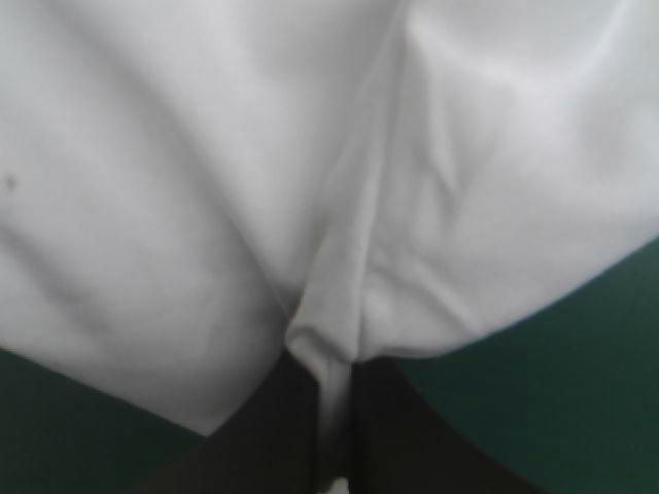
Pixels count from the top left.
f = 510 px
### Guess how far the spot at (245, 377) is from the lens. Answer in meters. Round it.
Approx. 0.12m

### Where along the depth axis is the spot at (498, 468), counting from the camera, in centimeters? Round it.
Approx. 7cm

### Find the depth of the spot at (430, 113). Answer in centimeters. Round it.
Approx. 10cm

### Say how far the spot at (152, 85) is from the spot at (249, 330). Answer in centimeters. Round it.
Approx. 5cm

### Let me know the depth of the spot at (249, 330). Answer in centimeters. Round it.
Approx. 11cm

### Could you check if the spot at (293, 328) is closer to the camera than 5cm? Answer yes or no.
No

